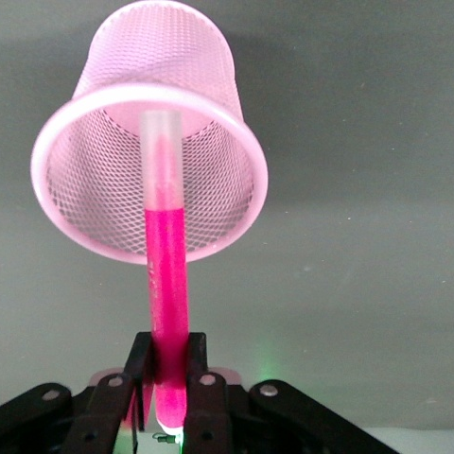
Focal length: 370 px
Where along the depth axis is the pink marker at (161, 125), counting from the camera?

Maybe 12.9 cm.

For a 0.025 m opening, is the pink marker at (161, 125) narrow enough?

yes

